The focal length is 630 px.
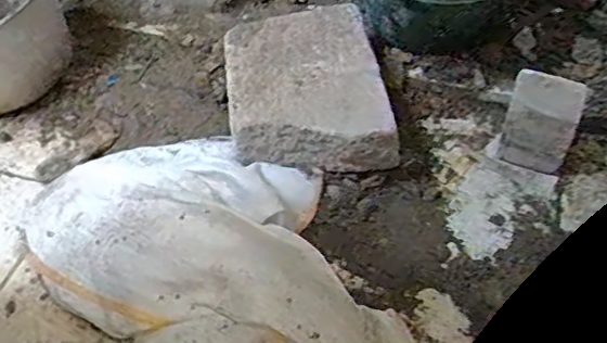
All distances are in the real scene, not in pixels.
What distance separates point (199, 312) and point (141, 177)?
0.19 m

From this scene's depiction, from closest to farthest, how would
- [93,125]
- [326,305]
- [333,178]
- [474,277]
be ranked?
[326,305]
[474,277]
[333,178]
[93,125]

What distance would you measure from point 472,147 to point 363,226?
0.21 m

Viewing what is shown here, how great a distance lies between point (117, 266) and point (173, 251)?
65 millimetres

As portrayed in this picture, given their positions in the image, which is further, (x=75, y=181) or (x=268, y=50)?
(x=268, y=50)

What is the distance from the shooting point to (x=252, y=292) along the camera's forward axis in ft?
2.20

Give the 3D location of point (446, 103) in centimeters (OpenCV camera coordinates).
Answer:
(20.4, -9.7, 90.7)

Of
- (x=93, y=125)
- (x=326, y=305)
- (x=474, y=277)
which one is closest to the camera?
(x=326, y=305)

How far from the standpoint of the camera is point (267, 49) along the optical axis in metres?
0.88

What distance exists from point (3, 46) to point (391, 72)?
568 millimetres

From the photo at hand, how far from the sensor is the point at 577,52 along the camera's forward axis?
912 millimetres

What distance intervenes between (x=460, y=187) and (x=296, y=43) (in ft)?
0.96

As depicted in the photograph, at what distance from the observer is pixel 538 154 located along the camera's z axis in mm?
803

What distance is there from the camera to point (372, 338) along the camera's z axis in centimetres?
60.1

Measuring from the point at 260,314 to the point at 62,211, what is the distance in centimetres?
29.2

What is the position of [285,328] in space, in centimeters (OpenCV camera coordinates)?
(-1.8, 16.1, 65.3)

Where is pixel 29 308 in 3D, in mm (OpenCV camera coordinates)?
(-308, 154, 713)

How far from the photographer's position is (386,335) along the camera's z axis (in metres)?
0.60

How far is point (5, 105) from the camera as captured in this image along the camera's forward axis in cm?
92.9

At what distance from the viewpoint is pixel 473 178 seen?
82.3cm

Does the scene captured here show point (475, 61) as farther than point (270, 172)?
Yes

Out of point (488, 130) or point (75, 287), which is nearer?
point (75, 287)

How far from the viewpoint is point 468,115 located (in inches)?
35.59
